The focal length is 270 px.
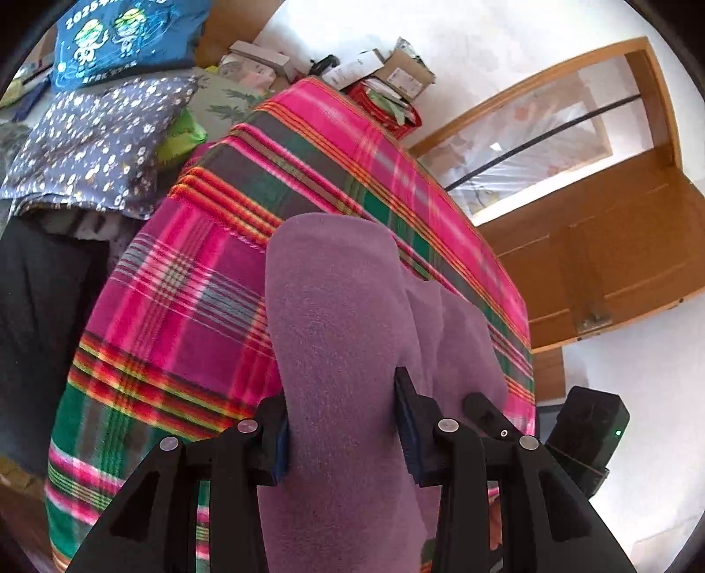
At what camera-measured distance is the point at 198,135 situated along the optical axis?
258 millimetres

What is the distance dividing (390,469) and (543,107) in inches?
72.69

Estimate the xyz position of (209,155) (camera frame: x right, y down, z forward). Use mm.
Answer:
(-111, -112, 171)

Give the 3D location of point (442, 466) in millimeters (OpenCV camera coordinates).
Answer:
(26, 48, 63)

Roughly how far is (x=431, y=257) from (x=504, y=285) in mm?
322

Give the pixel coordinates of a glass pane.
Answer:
(543,163)

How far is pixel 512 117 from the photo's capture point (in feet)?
3.659

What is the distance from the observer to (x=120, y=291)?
112 mm

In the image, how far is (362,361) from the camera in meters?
0.104

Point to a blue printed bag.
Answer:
(128, 39)

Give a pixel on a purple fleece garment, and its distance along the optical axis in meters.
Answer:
(334, 318), 0.108 meters

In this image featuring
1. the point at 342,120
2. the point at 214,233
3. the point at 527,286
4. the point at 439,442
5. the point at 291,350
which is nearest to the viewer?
the point at 439,442

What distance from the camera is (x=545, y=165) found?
132.4cm

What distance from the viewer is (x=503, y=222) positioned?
1.476 meters

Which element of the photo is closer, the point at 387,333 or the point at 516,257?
the point at 387,333

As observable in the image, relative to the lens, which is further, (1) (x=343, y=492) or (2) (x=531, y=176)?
(2) (x=531, y=176)

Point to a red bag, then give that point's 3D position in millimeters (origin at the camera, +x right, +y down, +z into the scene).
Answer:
(388, 105), at (136, -706, 804)

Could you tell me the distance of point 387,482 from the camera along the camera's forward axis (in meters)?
0.090

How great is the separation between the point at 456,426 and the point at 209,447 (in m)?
0.080

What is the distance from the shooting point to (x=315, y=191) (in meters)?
0.235

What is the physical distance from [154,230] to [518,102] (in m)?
1.749
